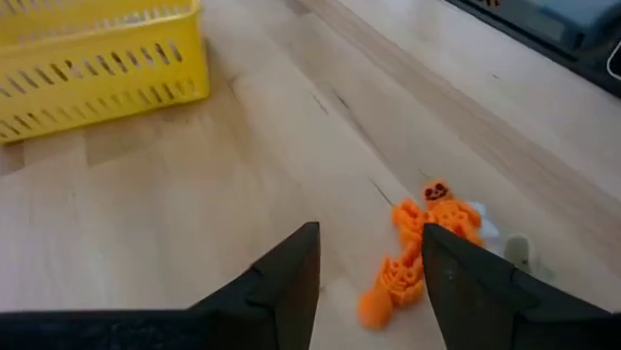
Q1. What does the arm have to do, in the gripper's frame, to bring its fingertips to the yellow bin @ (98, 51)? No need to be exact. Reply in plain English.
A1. The TCP reaches the yellow bin after a tool-frame translation of 128 mm to the left, 55 mm up and 82 mm forward.

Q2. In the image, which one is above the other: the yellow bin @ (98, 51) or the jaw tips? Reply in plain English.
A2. The yellow bin @ (98, 51) appears above the jaw tips in the image.

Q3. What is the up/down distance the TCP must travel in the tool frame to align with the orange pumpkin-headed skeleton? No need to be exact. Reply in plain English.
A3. Aligning the fingers with the orange pumpkin-headed skeleton, as seen in the wrist camera, takes a vertical move of 27 mm down.

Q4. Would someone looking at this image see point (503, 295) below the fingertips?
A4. Yes.

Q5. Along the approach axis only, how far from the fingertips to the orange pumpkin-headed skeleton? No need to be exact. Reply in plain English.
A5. Along the gripper's pointing direction, the orange pumpkin-headed skeleton lies ahead of the fingertips by 9 mm.

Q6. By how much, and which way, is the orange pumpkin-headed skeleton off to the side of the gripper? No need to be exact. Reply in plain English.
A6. To line the gripper up with the orange pumpkin-headed skeleton, it needs to move 10 mm to the right.

